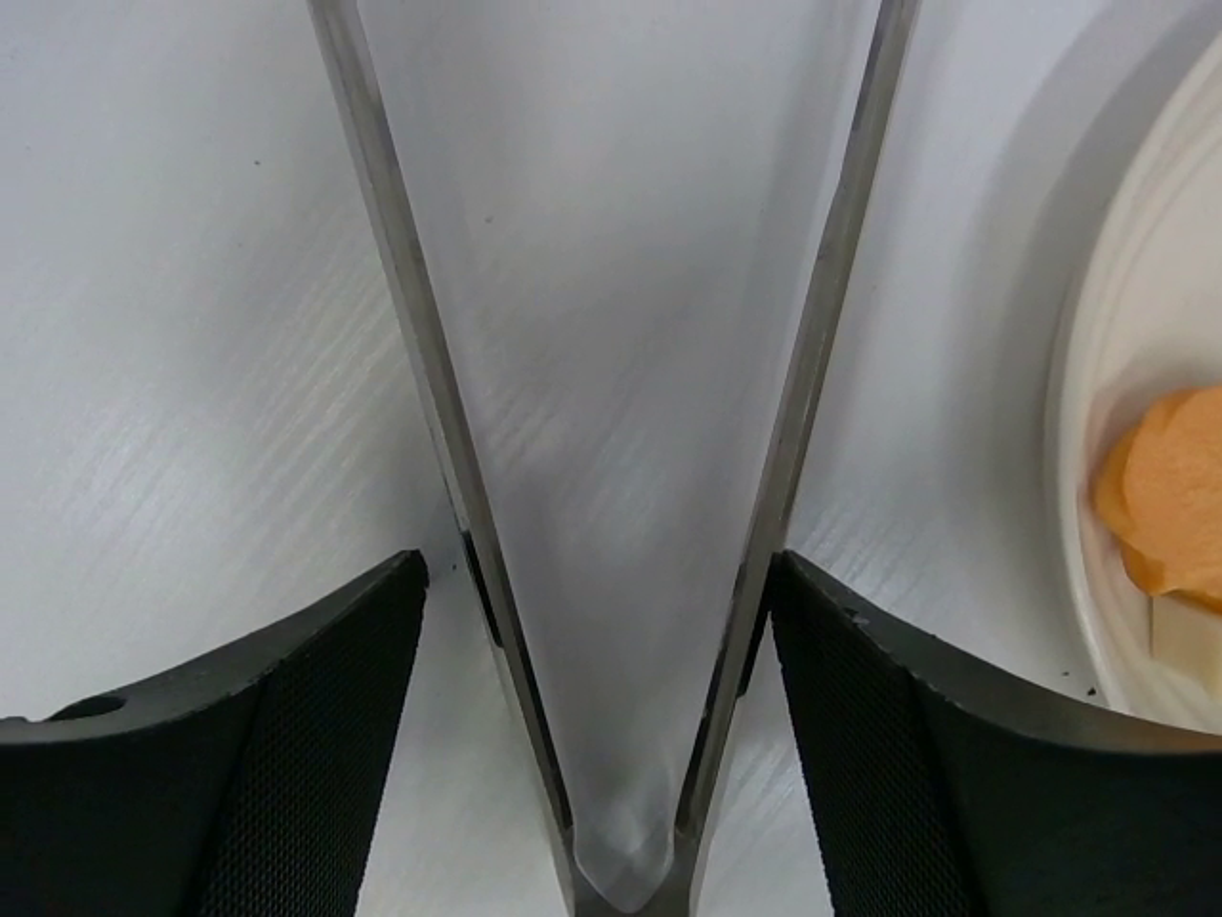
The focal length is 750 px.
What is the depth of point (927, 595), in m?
0.15
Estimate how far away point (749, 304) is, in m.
0.15
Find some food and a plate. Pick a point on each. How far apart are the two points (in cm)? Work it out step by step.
Food: pixel (1156, 491), depth ~ 13.3 cm
Plate: pixel (1138, 339), depth ~ 14.1 cm
Gap in the image plane ~ 2.9 cm
Depth gap = 14.1 - 13.3 = 0.8 cm
Straight-line distance = sqrt(gap in the image plane**2 + depth gap**2) = sqrt(2.9**2 + 0.8**2) = 3.0 cm
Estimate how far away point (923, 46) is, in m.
0.14
